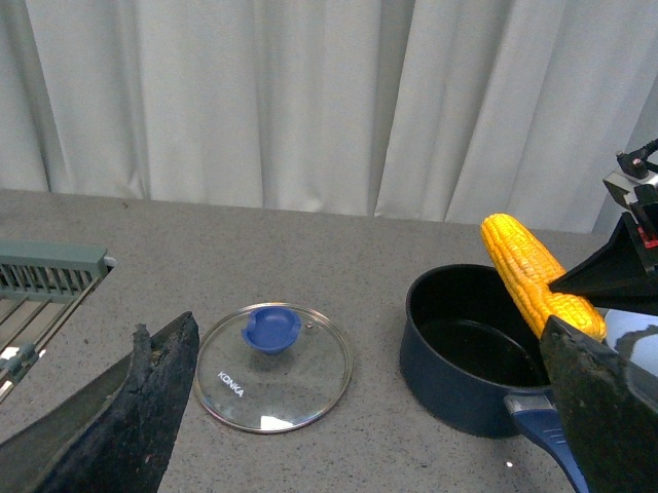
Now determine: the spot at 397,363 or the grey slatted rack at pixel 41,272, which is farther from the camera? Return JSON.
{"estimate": "grey slatted rack at pixel 41,272"}
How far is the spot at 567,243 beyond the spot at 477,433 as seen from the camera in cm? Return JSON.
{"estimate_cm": 31.1}
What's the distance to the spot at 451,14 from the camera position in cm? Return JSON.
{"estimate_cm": 54.5}
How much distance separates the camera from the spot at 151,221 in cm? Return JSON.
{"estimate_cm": 67.7}
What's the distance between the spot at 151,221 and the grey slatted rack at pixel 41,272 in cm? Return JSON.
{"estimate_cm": 17.3}
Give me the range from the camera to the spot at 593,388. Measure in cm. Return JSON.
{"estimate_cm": 8.0}
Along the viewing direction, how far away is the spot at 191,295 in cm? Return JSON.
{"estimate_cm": 53.3}
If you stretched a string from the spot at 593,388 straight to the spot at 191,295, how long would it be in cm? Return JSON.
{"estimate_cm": 50.8}
